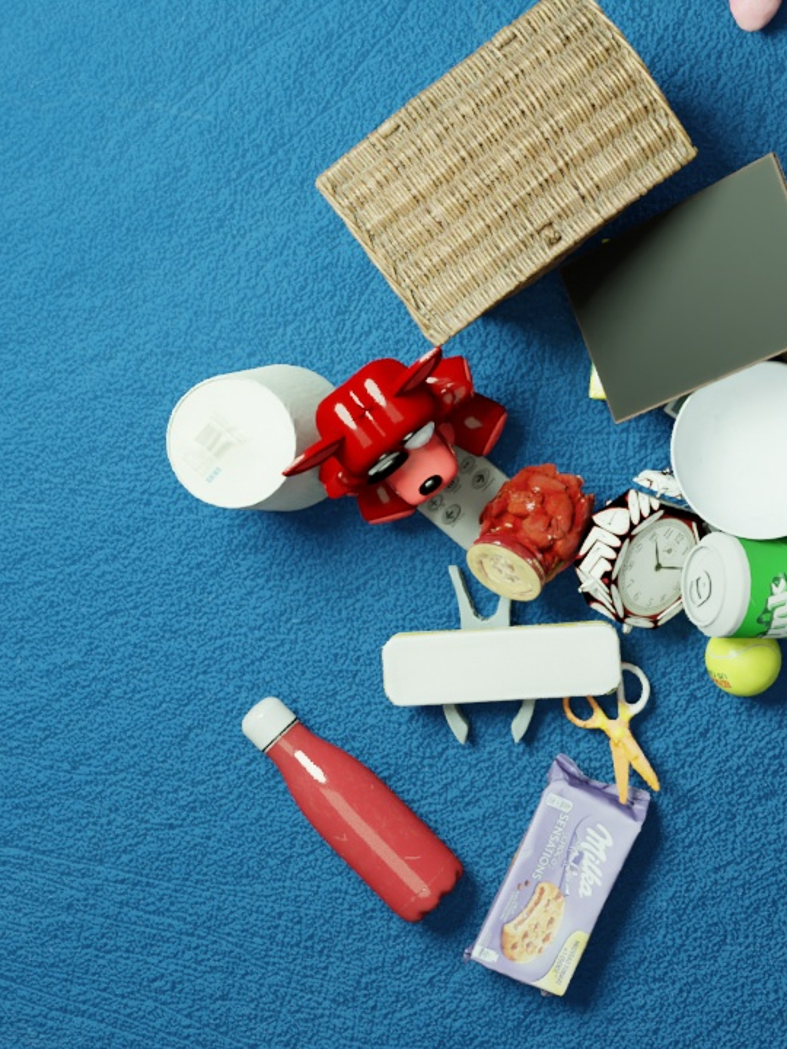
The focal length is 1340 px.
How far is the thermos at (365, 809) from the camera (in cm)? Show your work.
Edges: (250, 709), (440, 899)
True size across the line of sight ≈ 24.1 cm
Apparent size = √((440 − 250)² + (899 − 709)²) = 269 px
Depth = focal length × true size / apparent size = 1340 × 24.1 / 269 = 120.1 cm
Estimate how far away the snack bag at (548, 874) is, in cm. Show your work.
Edges: (603, 783), (518, 981)
True size across the line of sight ≈ 19.3 cm
Apparent size = √((603 − 518)² + (981 − 783)²) = 215 px
Depth = focal length × true size / apparent size = 1340 × 19.3 / 215 = 120.3 cm
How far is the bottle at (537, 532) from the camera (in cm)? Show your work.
Edges: (554, 464), (493, 592)
True size across the line of sight ≈ 12.1 cm
Apparent size = √((554 − 493)² + (592 − 464)²) = 142 px
Depth = focal length × true size / apparent size = 1340 × 12.1 / 142 = 114.2 cm
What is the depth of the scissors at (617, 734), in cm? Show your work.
Edges: (564, 698), (628, 804)
True size across the line of sight ≈ 11.0 cm
Apparent size = √((628 − 564)² + (804 − 698)²) = 124 px
Depth = focal length × true size / apparent size = 1340 × 11.0 / 124 = 118.9 cm
